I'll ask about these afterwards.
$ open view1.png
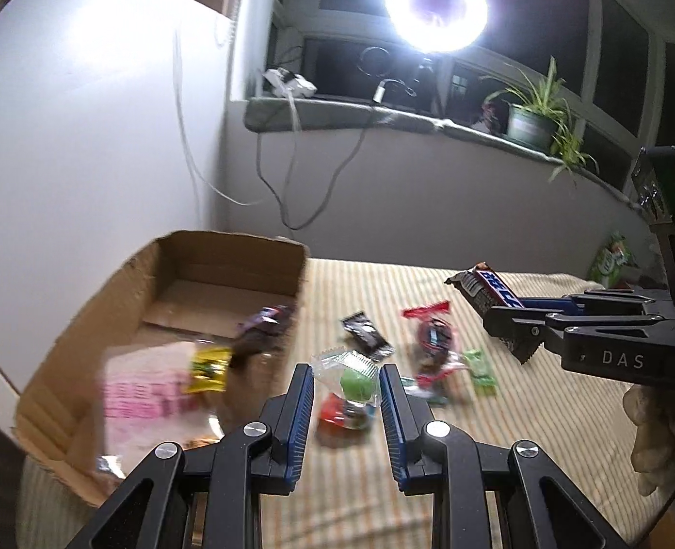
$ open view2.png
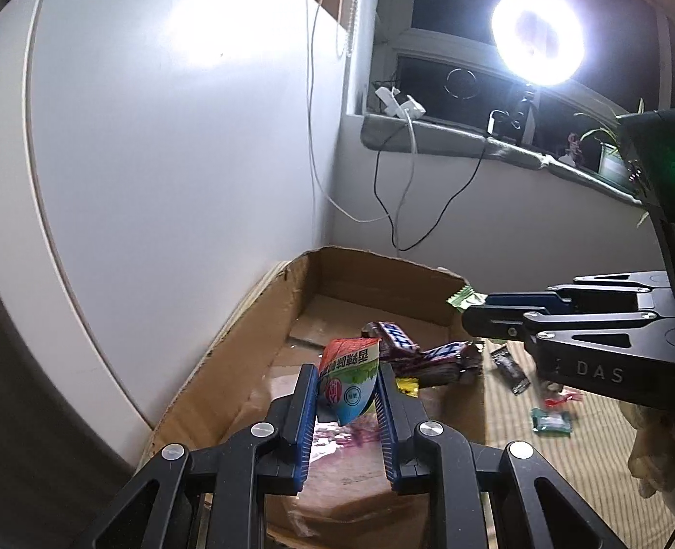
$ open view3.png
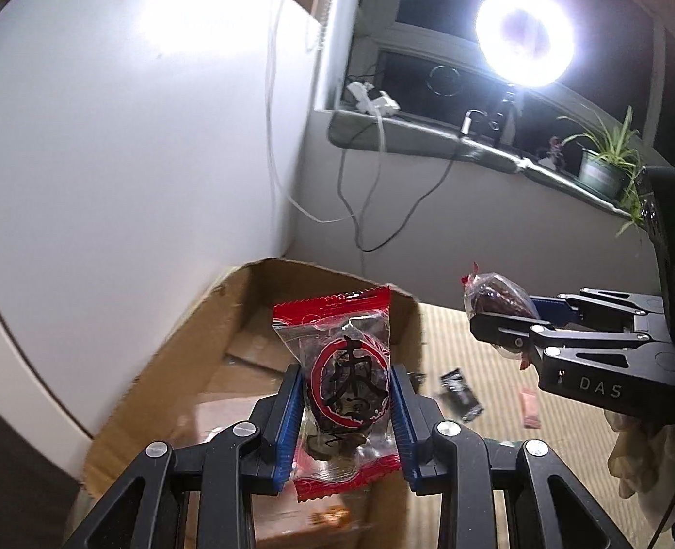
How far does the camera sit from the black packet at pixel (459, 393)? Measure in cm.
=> 24.4
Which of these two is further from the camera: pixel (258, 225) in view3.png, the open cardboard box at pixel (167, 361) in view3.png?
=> pixel (258, 225) in view3.png
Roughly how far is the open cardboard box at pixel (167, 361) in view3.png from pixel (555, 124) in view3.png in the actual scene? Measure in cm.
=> 159.7
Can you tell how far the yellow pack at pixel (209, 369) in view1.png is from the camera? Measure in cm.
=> 17.2
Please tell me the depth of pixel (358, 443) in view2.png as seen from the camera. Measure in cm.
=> 15.4
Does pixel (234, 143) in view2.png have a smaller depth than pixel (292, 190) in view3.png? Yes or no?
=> Yes.
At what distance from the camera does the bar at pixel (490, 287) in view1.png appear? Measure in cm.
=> 17.2
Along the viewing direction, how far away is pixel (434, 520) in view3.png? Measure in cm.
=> 14.9
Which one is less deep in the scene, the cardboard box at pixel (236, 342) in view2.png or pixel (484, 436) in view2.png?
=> pixel (484, 436) in view2.png
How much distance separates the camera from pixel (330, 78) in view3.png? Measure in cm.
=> 61.5
